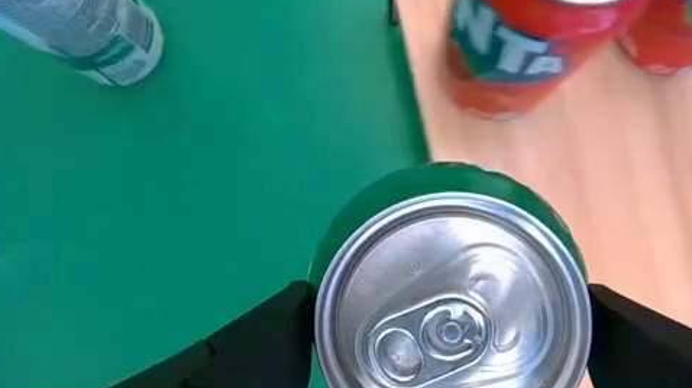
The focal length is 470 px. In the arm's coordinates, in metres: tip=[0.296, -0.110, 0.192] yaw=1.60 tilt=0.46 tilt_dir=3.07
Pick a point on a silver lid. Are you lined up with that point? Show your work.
Silver lid: at (450, 327)
Going straight down, the gripper lands at: (453, 304)
Offset right in the image ≈ -0.002 m
Offset up in the image ≈ -0.005 m
Image right, in the arm's axes = (cos(yaw), sin(yaw)) = (cos(1.60), sin(1.60)) = (-0.029, 1.000)
Image up, in the arm's axes = (-sin(yaw), cos(yaw)) = (-1.000, -0.029)
Move = offset right × image right + offset up × image up = -0.002 × (-0.029, 1.000) + (-0.005) × (-1.000, -0.029) = (0.005, -0.002) m
Goal = tip + move = (0.296, -0.110) + (0.005, -0.002) = (0.301, -0.112) m
Length of the move = √(0.005² + (-0.002)²) = 0.005 m
Lined up (within 0.02 m)? 0.005 < 0.02, so yes
